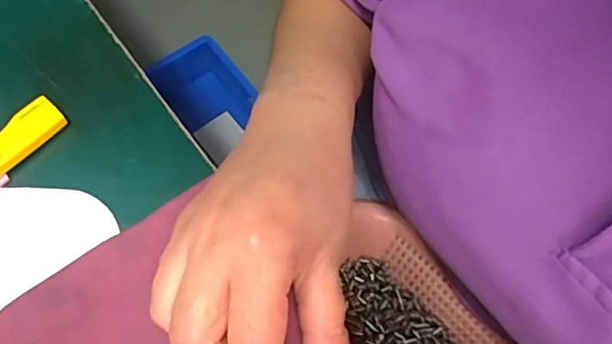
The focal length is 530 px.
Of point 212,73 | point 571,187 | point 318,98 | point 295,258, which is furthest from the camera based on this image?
point 212,73

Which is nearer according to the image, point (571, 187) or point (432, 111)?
point (571, 187)

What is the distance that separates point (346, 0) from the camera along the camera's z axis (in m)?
0.329

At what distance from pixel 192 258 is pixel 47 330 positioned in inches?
3.40

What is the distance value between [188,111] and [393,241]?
77.3cm

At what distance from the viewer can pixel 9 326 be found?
0.776 ft

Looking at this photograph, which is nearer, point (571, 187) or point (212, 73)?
point (571, 187)

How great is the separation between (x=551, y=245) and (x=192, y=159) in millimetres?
170

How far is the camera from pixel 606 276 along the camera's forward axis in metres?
0.225

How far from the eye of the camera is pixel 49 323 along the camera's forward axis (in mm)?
237

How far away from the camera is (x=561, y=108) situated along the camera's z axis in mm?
226

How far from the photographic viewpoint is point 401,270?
1.506ft

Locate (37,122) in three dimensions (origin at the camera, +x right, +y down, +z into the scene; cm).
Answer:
(-14.5, -2.7, 27.3)

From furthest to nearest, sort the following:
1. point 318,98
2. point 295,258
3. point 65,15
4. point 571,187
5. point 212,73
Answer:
1. point 212,73
2. point 65,15
3. point 318,98
4. point 571,187
5. point 295,258

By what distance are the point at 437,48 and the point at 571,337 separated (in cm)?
13.8

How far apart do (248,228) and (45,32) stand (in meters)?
0.202

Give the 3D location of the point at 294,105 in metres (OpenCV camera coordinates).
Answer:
(-0.006, -0.032, 0.254)

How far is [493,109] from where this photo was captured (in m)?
0.242

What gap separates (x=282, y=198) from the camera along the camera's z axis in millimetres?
213

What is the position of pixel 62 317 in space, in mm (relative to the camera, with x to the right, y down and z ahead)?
(-113, 67, 238)

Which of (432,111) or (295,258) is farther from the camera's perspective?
(432,111)

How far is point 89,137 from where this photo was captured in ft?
0.916

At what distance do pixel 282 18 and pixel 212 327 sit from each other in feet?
0.753
